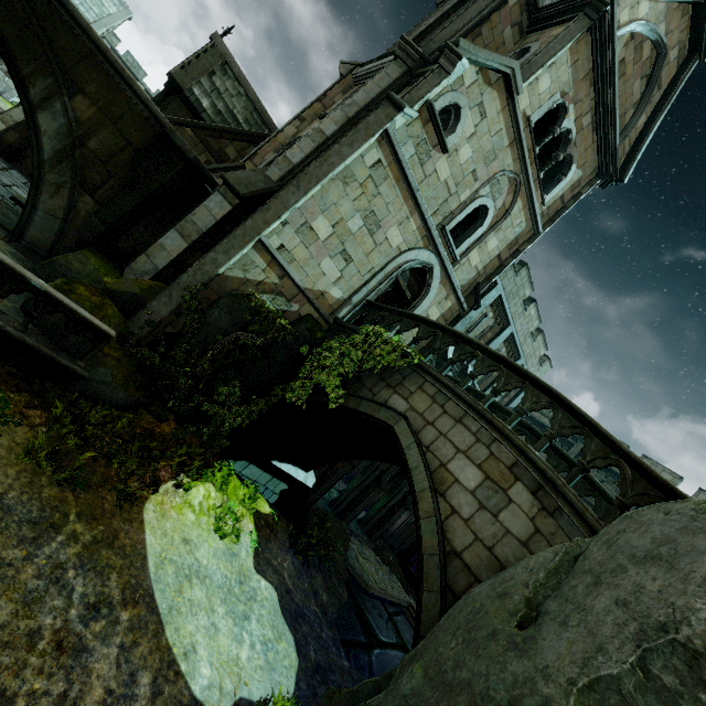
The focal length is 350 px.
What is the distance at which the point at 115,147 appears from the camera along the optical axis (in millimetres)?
9023

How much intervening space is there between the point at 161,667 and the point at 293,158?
12239 mm

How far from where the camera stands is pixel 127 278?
356 inches

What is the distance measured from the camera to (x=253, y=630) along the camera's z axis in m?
7.87

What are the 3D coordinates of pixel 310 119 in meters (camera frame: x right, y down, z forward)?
(-1.68, -9.22, 13.95)

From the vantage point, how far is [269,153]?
1380 cm

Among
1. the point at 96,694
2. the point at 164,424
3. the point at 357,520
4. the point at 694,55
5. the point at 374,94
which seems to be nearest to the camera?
the point at 96,694

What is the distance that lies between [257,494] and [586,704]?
34.1 ft

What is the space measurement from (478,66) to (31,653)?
50.7 ft

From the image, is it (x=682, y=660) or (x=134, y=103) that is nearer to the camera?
(x=682, y=660)

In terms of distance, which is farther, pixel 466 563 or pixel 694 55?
pixel 694 55

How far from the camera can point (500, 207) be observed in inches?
520

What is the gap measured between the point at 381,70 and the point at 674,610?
46.7 ft

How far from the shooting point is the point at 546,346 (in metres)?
23.2

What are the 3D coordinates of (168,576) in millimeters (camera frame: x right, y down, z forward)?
(-3468, 4192, 6625)

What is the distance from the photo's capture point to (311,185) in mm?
9195

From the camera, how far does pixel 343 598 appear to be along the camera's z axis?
13.4m

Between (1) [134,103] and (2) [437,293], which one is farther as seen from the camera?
(2) [437,293]

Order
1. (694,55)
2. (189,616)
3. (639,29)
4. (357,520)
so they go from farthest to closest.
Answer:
1. (357,520)
2. (694,55)
3. (639,29)
4. (189,616)

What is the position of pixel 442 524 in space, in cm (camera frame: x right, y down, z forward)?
(154, 294, 606)

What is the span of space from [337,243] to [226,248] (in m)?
3.13

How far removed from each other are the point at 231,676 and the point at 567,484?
680cm

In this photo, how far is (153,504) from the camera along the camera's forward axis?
7391mm
